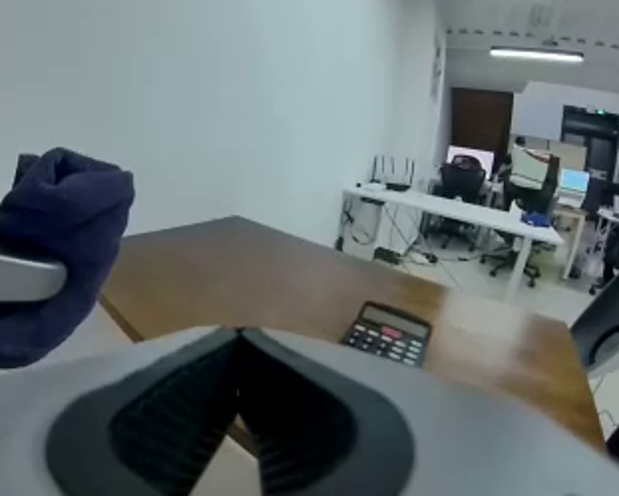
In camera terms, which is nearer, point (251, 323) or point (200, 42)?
point (251, 323)

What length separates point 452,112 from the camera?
16.395 ft

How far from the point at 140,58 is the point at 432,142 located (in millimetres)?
3178

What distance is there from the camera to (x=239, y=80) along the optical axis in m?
0.881

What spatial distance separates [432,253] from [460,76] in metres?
3.178

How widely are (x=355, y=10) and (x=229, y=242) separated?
1.570m

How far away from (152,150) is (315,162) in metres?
0.931

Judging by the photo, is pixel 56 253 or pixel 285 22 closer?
pixel 56 253

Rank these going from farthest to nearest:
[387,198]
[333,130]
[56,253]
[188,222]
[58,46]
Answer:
[387,198]
[333,130]
[188,222]
[58,46]
[56,253]

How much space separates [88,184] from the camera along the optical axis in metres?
0.135

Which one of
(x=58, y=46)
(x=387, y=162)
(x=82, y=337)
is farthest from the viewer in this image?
(x=387, y=162)

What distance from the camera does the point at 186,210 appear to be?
87.0 centimetres

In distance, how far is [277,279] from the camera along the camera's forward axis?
0.683 metres

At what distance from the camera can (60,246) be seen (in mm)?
135

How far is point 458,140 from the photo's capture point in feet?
16.674

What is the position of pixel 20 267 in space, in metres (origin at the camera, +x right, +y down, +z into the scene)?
(-0.144, 0.019, 0.113)

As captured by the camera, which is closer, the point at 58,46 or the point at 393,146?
the point at 58,46

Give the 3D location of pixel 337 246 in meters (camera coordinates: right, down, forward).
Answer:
(0.186, -0.011, 2.051)

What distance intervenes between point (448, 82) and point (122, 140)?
546.4 cm

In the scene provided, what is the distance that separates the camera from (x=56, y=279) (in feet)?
0.453

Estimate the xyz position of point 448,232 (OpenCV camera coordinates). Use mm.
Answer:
(1965, -172, 4252)

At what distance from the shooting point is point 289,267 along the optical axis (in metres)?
0.756

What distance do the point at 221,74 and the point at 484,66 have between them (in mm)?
5146
